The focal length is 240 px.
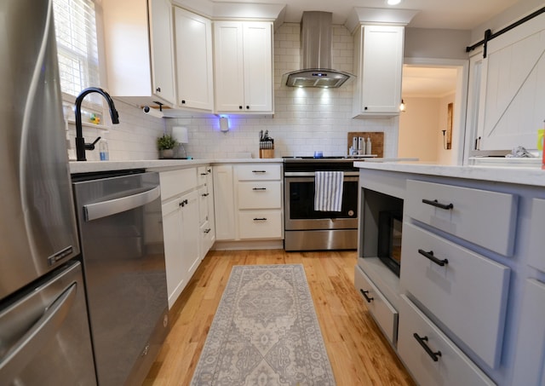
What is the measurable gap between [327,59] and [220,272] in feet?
8.50

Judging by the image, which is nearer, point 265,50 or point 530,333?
point 530,333

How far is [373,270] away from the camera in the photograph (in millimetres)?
1397

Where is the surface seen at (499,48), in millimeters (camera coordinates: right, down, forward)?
(2621, -1672, 2822)

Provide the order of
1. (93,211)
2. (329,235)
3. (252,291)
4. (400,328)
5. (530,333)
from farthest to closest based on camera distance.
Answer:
(329,235), (252,291), (400,328), (93,211), (530,333)

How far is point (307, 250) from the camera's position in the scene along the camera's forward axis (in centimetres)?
265

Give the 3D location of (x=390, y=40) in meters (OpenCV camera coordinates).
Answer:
(1.36, -1.76, 2.82)

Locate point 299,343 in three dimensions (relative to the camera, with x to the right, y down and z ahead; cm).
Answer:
(14, 80, 129)

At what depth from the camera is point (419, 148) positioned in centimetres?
661

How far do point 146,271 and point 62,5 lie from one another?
5.62ft

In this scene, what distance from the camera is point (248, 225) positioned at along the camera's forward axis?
262 cm

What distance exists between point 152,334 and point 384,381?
3.38 feet

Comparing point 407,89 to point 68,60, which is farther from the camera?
point 407,89

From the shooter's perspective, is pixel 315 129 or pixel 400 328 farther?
pixel 315 129

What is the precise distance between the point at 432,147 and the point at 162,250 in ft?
24.3

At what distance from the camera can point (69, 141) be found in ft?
4.93

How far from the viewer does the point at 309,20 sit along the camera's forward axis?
2779 millimetres

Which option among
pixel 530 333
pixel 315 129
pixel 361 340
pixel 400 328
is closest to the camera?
pixel 530 333

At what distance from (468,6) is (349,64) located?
4.37ft

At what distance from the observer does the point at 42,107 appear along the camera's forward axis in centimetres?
52

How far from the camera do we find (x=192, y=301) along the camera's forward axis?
1.72 m

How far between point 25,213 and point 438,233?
114 centimetres

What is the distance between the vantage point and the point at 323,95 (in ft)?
10.2
